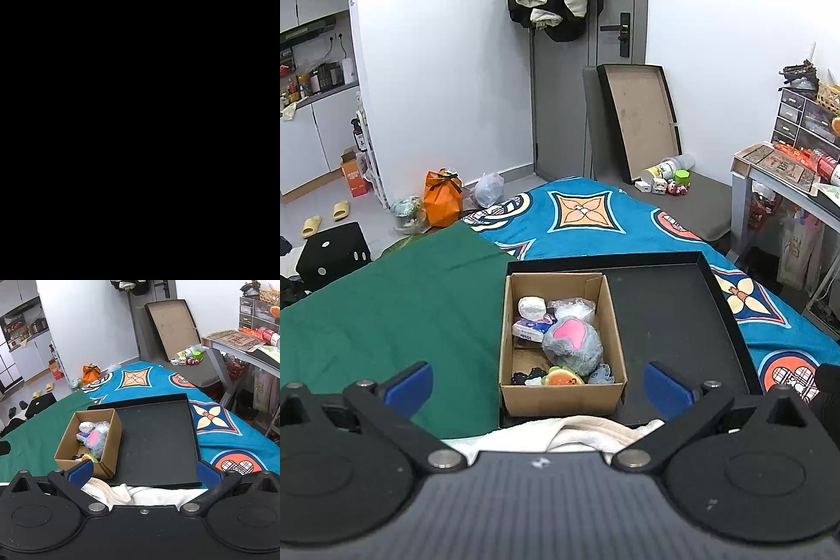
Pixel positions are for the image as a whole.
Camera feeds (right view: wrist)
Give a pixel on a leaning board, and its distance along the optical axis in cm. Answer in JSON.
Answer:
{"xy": [639, 115], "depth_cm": 92.3}

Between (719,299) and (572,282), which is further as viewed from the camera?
(719,299)

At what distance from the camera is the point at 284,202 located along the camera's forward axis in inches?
69.24

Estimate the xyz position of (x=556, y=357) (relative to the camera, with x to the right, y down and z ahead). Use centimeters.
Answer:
(-0.4, 10.0, 41.3)

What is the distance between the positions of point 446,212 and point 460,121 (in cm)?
48.8

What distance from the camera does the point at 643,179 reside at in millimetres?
918

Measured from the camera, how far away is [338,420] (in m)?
0.07

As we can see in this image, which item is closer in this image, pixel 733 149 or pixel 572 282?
pixel 572 282

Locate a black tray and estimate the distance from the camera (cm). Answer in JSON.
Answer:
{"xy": [674, 319], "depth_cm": 51.3}

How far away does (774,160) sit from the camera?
0.56m

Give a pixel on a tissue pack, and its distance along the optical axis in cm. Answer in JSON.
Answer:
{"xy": [530, 330], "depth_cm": 43.4}

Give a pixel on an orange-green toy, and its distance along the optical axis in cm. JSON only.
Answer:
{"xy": [564, 377], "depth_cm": 38.2}

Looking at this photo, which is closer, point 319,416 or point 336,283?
point 319,416

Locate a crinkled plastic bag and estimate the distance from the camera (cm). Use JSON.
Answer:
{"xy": [573, 307], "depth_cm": 44.3}

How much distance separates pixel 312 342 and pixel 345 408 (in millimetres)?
567

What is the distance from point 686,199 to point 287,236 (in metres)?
2.12

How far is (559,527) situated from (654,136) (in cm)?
111.5

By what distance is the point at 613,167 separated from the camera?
934 mm

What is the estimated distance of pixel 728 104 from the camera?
81.8cm

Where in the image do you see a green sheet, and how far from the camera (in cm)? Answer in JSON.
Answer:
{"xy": [379, 314], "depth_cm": 52.2}

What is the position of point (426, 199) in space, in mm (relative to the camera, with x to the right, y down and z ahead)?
(-604, -370, 1356)

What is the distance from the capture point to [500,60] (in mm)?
1307

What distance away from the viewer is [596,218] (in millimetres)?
727
